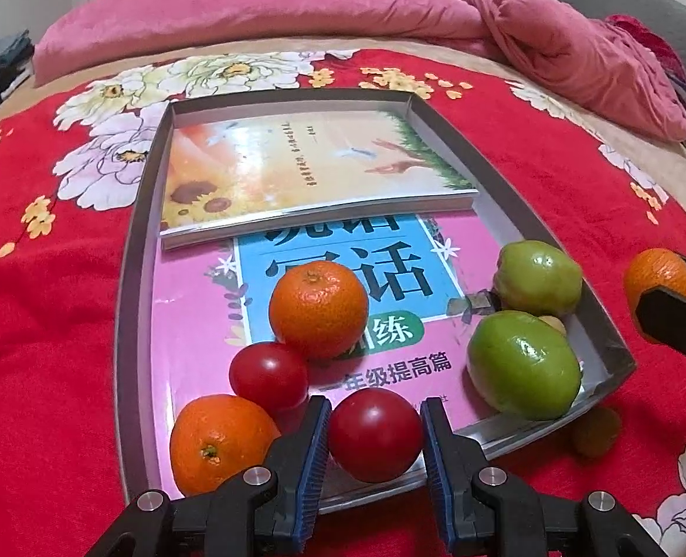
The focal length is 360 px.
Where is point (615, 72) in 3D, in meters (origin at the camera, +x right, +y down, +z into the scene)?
(0.488, -0.408, 0.449)

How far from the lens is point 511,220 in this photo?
0.219 metres

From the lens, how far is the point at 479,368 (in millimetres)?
135

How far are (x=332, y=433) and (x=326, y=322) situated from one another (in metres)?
0.045

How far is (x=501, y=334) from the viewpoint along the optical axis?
13.3 centimetres

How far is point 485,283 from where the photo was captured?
196 mm

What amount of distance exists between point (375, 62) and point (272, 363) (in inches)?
16.42

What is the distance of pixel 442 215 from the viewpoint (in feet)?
0.759

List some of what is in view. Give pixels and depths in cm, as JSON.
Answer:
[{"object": "grey tray", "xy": [132, 240], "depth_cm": 15.5}, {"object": "small brown fruit", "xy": [595, 431], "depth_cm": 12.9}, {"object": "red tomato", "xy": [376, 443], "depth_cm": 9.6}]

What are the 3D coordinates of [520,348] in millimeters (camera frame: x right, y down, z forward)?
(69, 27, 127)

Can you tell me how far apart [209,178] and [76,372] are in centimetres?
14.1

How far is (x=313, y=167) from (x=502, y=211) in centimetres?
13.0

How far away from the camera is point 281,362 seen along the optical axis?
0.125 m

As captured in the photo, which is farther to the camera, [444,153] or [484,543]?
[444,153]

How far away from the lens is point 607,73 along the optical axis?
45.5cm

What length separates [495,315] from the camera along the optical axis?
0.470 feet

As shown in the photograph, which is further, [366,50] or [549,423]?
[366,50]

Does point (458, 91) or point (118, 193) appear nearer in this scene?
point (118, 193)
